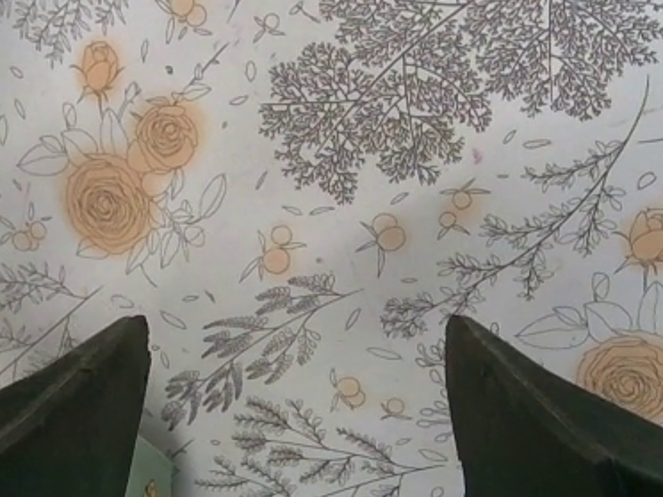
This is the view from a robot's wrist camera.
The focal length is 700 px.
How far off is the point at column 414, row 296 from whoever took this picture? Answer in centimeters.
Somewhere near 27.5 centimeters.
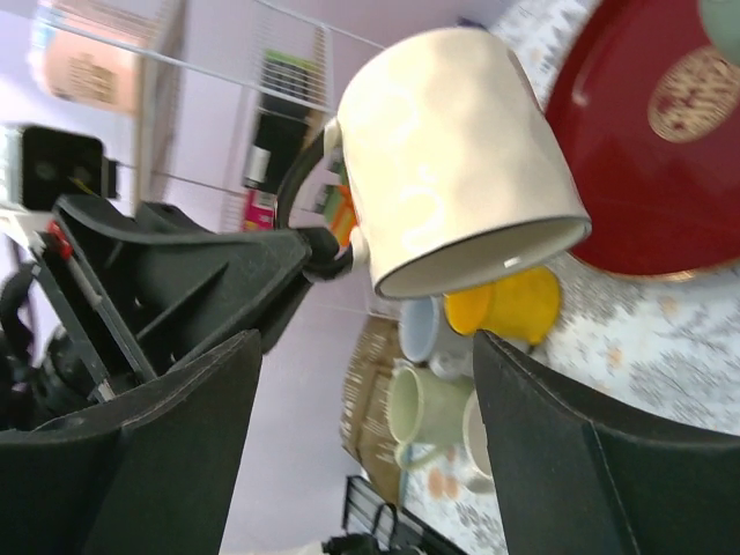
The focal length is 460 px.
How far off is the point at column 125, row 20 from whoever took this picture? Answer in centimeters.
Somewhere near 47.0 centimeters.
